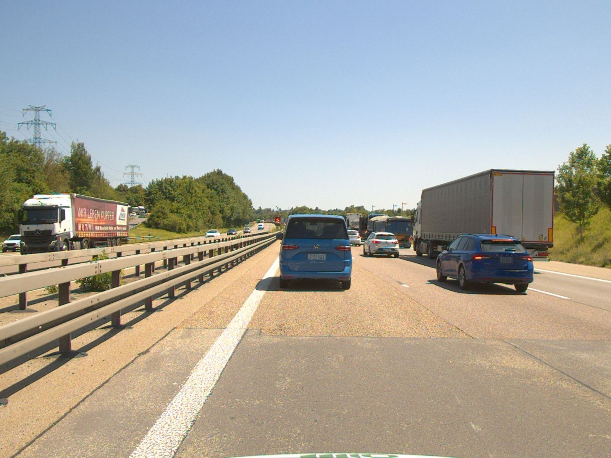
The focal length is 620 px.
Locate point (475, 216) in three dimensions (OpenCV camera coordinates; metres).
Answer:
(7.42, -0.50, 26.79)

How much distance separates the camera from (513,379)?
6.44 metres

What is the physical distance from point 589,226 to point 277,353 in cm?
4721

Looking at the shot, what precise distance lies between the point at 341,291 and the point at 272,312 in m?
4.19

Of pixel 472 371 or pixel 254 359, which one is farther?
pixel 254 359

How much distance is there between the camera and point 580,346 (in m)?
8.30

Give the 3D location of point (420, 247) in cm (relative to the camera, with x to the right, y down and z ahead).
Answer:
(723, 112, 3877)

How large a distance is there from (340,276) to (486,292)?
3.83 m

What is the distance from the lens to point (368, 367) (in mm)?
6825

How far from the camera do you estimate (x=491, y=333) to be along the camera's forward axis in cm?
934

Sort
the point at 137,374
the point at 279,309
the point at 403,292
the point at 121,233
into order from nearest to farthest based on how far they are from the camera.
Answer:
the point at 137,374, the point at 279,309, the point at 403,292, the point at 121,233

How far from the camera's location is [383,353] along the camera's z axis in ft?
25.2

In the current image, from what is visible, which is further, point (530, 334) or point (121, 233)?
point (121, 233)

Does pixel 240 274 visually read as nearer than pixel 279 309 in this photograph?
No

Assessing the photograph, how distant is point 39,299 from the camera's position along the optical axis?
13555mm

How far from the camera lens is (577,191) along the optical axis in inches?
1789

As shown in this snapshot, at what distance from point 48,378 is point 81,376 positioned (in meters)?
0.32

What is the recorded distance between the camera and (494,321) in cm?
1061

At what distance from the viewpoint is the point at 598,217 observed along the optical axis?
160ft

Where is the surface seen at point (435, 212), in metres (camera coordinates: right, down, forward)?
(7.26, -0.91, 34.20)

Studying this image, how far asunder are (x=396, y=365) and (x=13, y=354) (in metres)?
3.95

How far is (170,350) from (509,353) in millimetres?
4248

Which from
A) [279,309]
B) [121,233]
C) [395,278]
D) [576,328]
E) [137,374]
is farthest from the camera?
[121,233]
